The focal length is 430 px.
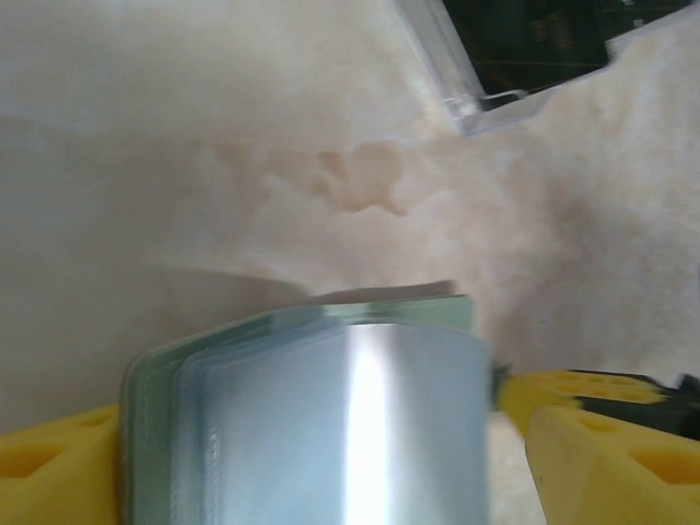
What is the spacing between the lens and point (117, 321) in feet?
0.361

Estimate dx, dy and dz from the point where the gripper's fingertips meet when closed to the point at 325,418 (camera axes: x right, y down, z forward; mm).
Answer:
(-6, 11, 33)

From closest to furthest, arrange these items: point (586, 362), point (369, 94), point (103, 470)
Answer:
point (103, 470), point (369, 94), point (586, 362)

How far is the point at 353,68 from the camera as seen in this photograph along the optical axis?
15.5 cm

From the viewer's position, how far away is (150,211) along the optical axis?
0.374 feet

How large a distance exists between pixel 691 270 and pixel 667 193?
0.406 feet

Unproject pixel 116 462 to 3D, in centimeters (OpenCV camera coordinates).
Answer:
(-4.1, 3.5, 7.6)

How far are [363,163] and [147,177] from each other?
7.7 cm

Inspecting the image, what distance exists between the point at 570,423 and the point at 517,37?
15.4 cm

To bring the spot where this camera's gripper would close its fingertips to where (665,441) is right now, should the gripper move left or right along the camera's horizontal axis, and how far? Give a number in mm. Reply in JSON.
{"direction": "right", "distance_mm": 54}

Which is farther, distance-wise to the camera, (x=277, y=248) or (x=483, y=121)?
(x=483, y=121)

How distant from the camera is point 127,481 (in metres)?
0.079

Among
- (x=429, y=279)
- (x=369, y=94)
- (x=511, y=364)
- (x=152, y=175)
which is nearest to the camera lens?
(x=152, y=175)

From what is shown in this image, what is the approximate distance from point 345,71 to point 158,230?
0.283 ft

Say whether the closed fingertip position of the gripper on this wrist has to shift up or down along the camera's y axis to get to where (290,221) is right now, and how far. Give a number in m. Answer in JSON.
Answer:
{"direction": "up", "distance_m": 0.049}

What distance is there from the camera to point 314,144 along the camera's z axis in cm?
14.6

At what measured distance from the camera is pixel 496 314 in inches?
8.69

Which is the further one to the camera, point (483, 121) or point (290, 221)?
point (483, 121)

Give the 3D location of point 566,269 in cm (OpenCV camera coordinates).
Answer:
(14.0, 0.2, 26.9)

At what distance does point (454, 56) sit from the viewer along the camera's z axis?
18.7cm

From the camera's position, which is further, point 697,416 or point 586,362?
point 586,362

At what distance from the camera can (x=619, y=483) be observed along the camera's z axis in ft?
0.212

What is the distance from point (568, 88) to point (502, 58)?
0.110m

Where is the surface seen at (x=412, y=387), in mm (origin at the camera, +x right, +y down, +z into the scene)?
(25, 44, 155)

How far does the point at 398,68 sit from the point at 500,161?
7.9 centimetres

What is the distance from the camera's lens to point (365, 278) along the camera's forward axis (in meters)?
0.163

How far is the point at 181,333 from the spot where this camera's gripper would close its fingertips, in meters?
0.056
